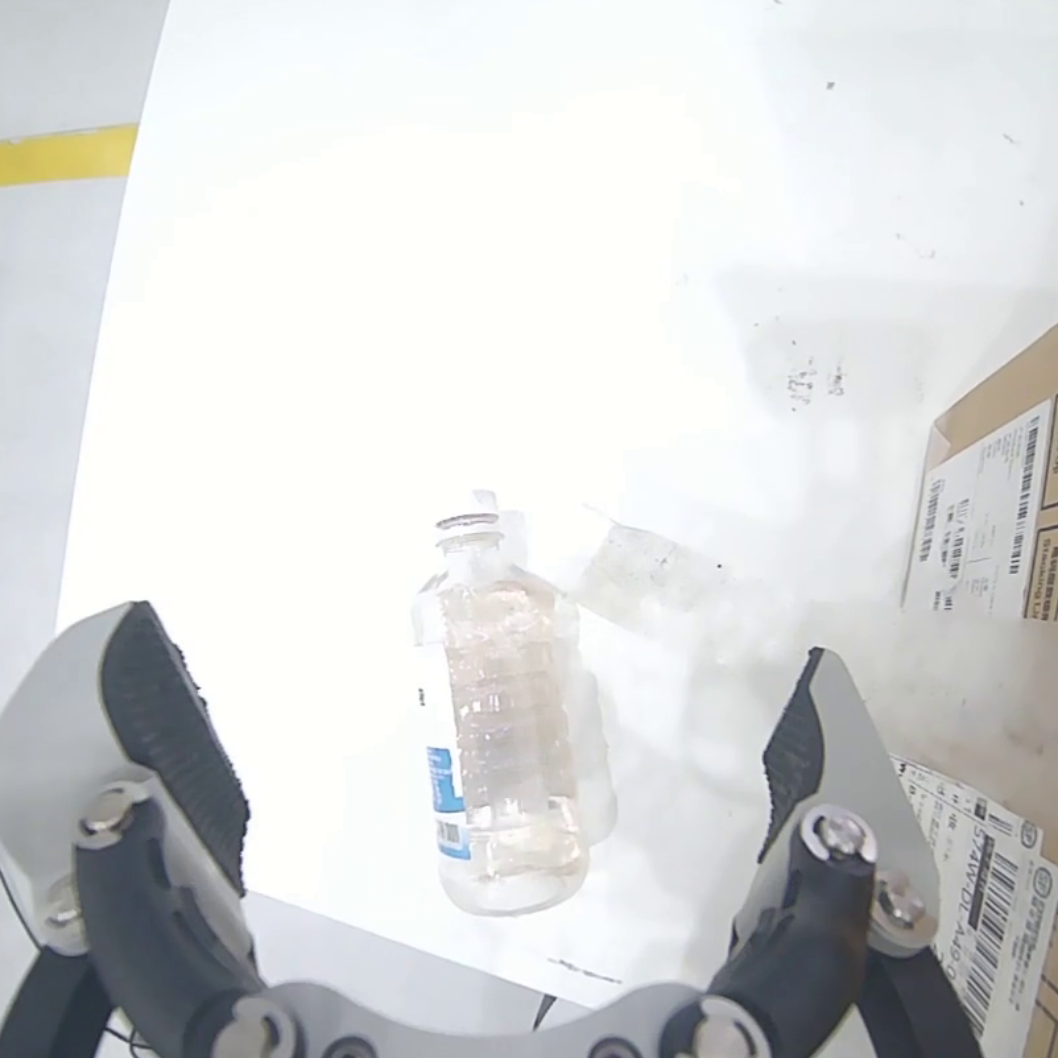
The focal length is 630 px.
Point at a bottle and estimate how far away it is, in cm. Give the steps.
Location: (496, 635)
Endpoints: (420, 708), (564, 699)
Apparent span = sqrt((564 - 420)**2 + (708 - 699)**2) = 144 px
Real span ~ 6.4 cm
Distance = focal length * real span / apparent span = 630 * 6.4 / 144 = 28.0 cm
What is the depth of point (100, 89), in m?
1.113
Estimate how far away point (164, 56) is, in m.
0.370
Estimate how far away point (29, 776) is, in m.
0.087
